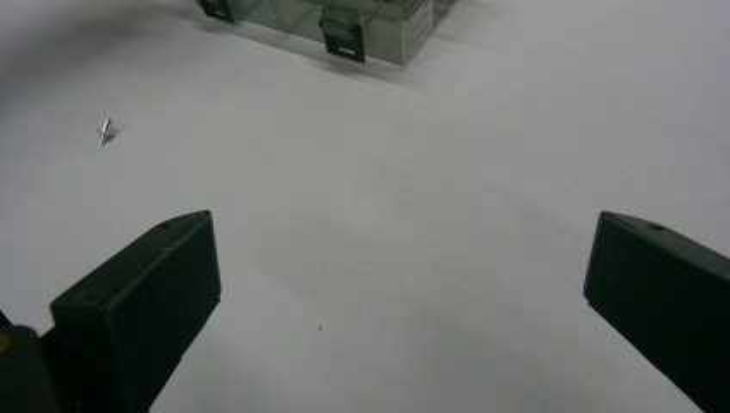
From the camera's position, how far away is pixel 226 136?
0.739 ft

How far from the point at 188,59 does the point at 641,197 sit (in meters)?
0.290

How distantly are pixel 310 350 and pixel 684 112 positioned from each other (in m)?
0.213

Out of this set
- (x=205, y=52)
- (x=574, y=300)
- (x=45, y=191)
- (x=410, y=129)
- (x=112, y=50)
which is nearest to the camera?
(x=574, y=300)

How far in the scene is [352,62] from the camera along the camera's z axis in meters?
0.239

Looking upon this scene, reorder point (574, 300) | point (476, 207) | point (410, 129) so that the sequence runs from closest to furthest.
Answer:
1. point (574, 300)
2. point (476, 207)
3. point (410, 129)

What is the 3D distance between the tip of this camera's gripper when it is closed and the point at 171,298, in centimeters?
6.2

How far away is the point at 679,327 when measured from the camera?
0.071 m

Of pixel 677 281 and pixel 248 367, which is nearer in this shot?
pixel 677 281

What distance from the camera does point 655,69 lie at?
20.0cm

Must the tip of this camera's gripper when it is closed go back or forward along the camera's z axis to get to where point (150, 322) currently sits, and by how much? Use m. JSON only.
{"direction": "back", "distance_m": 0.048}

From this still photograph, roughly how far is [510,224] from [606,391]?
0.237 ft

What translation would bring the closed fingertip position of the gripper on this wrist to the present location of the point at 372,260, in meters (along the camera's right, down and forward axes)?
(-0.005, 0.016, 0.060)

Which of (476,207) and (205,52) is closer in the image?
(476,207)

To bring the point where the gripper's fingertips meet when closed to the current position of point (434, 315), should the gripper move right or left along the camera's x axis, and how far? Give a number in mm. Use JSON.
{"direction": "right", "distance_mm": 21}

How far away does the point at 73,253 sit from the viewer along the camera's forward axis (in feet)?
0.662

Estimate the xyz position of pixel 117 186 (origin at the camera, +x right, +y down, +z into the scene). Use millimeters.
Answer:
(-146, -12, 220)

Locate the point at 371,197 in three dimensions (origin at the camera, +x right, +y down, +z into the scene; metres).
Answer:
(0.004, -0.005, 0.189)

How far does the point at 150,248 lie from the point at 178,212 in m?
0.146

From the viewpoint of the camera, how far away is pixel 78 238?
0.677 ft

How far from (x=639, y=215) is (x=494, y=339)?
8.6cm

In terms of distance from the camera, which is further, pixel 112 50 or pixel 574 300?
pixel 112 50

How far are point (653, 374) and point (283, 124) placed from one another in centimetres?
20.8

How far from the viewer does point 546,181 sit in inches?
7.01

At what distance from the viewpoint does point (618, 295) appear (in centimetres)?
8.5

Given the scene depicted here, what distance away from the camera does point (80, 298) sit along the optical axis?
56mm

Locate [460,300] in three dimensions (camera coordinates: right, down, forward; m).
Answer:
(0.041, 0.039, 0.158)
